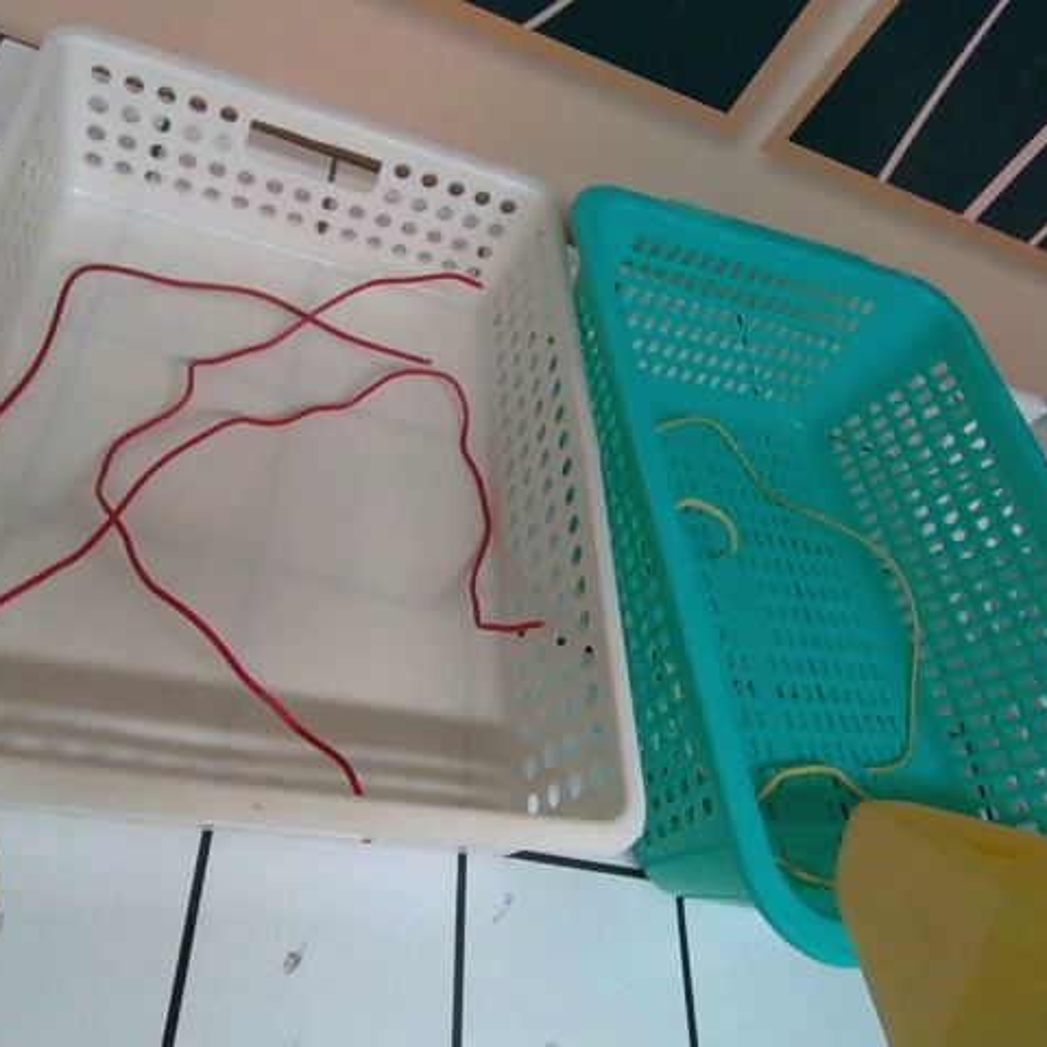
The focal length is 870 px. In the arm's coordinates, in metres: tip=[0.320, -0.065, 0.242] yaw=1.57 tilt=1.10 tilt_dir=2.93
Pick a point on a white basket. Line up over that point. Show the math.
White basket: at (321, 535)
Going straight down, the gripper lands at: (142, 1019)
Offset right in the picture ≈ 0.047 m
Offset up in the picture ≈ 0.191 m
Picture right, in the arm's axes = (cos(yaw), sin(yaw)) = (cos(1.57), sin(1.57)) = (0.001, 1.000)
Picture up, in the arm's axes = (-sin(yaw), cos(yaw)) = (-1.000, 0.001)
Move = offset right × picture right + offset up × picture up = 0.047 × (0.001, 1.000) + 0.191 × (-1.000, 0.001) = (-0.191, 0.047) m
New position = tip + move = (0.320, -0.065) + (-0.191, 0.047) = (0.129, -0.018) m
Distance to move = √((-0.191)² + 0.047²) = 0.197 m
Lined up to begin with (within 0.02 m)? 0.197 ≥ 0.02, so no
